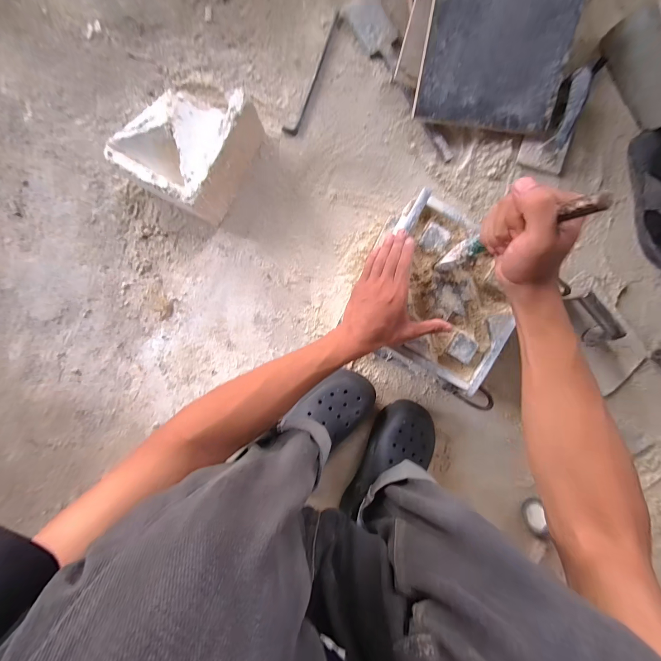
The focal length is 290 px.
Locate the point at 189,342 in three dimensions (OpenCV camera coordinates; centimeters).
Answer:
(-27.1, 2.3, 55.6)

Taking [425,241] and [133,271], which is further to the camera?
[133,271]

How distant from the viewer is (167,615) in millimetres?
98

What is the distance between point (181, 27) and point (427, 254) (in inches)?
24.68

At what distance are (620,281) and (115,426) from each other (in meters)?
1.03

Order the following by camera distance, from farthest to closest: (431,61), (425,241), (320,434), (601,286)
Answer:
(601,286)
(431,61)
(425,241)
(320,434)

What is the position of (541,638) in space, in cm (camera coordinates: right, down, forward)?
(10.5, 15.4, 14.4)

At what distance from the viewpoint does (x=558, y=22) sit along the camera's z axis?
0.47m

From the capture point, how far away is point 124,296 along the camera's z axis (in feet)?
1.83

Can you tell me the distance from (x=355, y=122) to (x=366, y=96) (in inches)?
1.95

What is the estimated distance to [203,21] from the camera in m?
0.54

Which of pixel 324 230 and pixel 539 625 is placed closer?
pixel 539 625

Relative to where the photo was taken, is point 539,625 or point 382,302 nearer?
point 539,625

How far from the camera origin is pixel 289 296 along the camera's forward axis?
560 mm

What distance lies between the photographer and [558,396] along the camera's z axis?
0.28 metres

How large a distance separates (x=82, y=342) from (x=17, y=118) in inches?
17.17

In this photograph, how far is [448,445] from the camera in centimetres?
58.9

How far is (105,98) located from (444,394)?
870 millimetres

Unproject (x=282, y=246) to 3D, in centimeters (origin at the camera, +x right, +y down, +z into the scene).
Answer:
(-9.1, -16.1, 55.0)

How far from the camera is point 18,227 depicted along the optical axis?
56.1cm

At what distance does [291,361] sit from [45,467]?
61.7 centimetres

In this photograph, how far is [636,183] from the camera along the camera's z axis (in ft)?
1.80

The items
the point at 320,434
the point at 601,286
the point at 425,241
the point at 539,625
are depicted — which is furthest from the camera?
the point at 601,286
